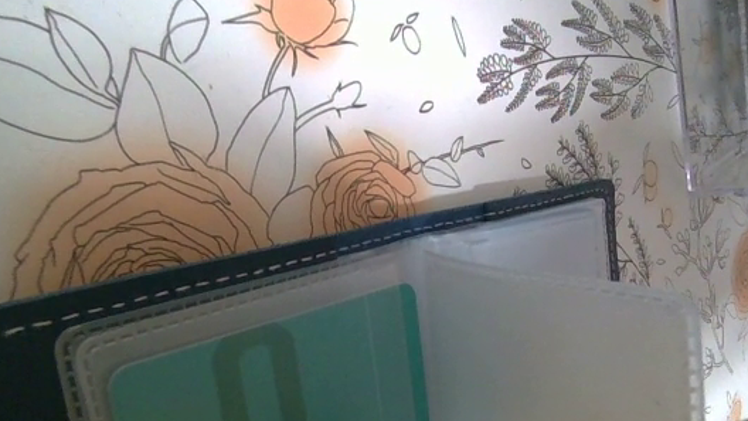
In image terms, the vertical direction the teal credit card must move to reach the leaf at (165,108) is up.
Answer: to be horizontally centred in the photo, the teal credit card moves right.
